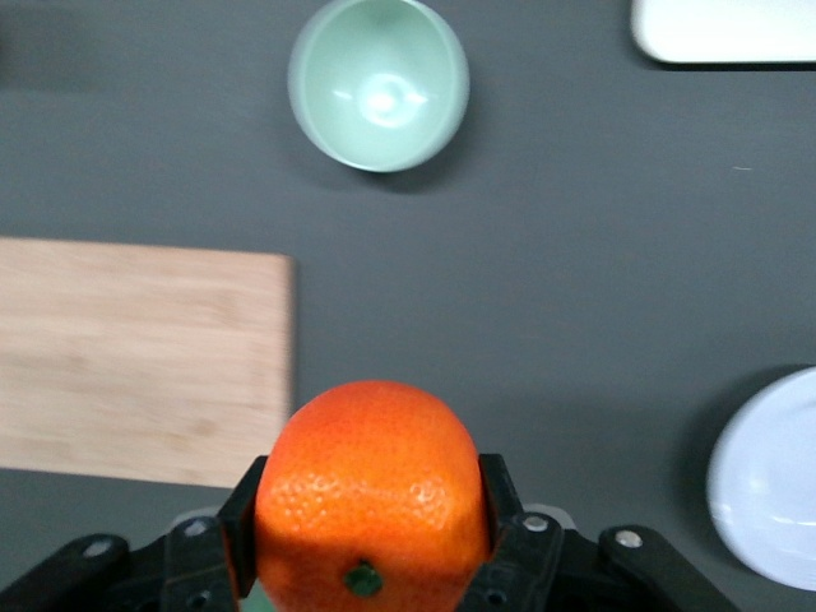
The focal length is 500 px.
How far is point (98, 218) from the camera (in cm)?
47.5
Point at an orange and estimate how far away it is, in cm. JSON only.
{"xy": [372, 522], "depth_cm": 11.5}
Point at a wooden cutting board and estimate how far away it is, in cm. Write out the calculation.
Pixel: (145, 356)
Edge pixels: (136, 478), (150, 247)
Apparent size = sqrt((150 - 136)^2 + (478 - 247)^2) = 231 px
Actual size: about 23.7 cm
Distance from the camera = focal length * actual size / apparent size = 500 * 23.7 / 231 = 51.3 cm
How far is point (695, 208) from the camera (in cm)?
43.9
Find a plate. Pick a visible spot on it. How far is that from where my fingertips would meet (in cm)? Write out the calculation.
Where the fingertips would meet: at (380, 498), depth: about 16.4 cm
Plate: at (763, 458), depth: about 45.3 cm
Ahead = object depth - fingertip depth = 45.3 - 16.4 = 28.9 cm
Right of the fingertips: about 33.5 cm
Down from the fingertips: about 7.4 cm
Distance = sqrt(ahead^2 + right^2 + down^2) = sqrt(28.9^2 + 33.5^2 + 7.4^2) = 44.9 cm
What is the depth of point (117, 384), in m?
0.487
